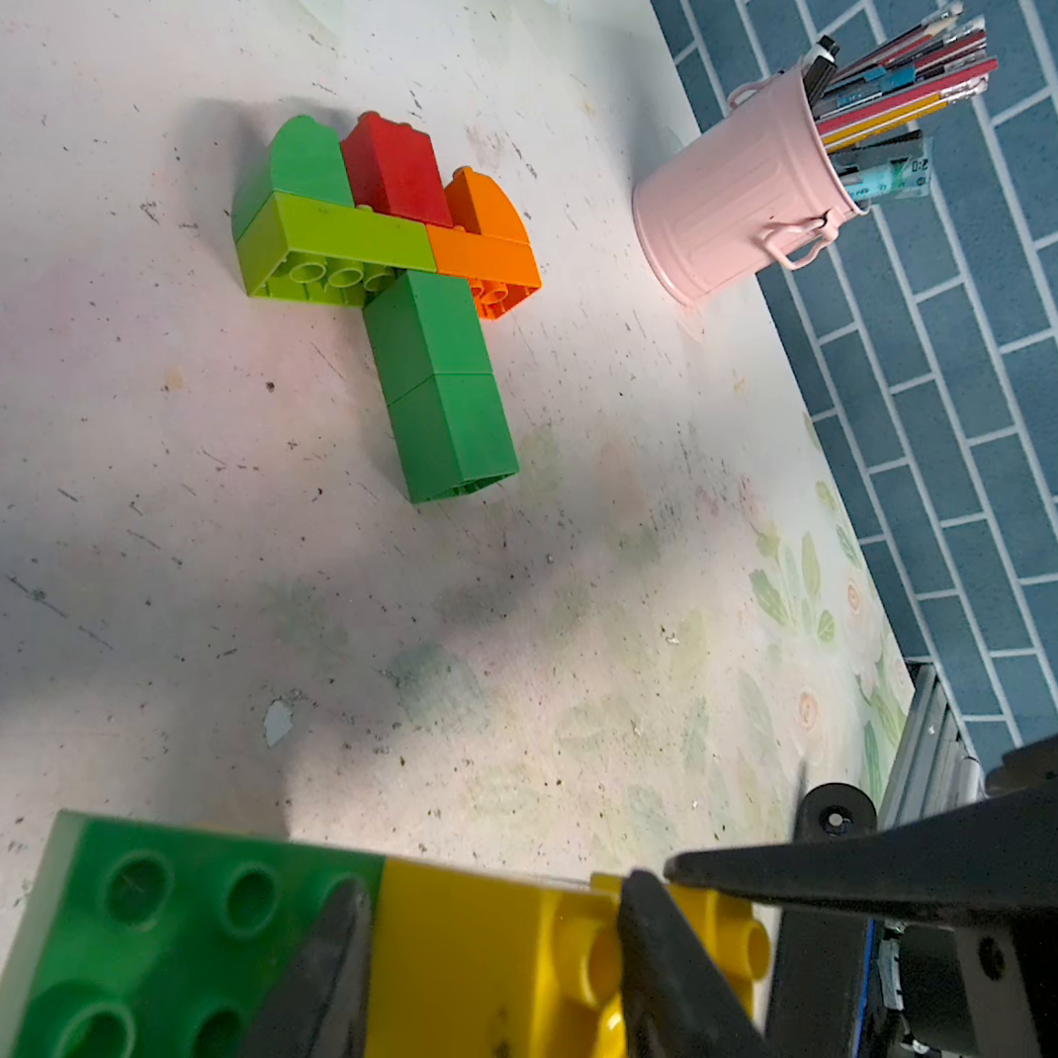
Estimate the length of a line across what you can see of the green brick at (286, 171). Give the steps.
True span ≈ 3.6 cm
Edge pixels: (241, 185), (341, 156)
Apparent span = √((341 - 241)² + (185 - 156)²) = 104 px
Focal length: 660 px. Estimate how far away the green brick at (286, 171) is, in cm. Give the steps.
Depth = focal length · true span / apparent span = 660 · 3.6 / 104 = 22.8 cm
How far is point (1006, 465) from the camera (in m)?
0.577
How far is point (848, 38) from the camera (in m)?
0.552
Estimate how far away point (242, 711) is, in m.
0.202
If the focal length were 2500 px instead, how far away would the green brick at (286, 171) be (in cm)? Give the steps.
Depth = focal length · true span / apparent span = 2500 · 3.6 / 104 = 86.5 cm
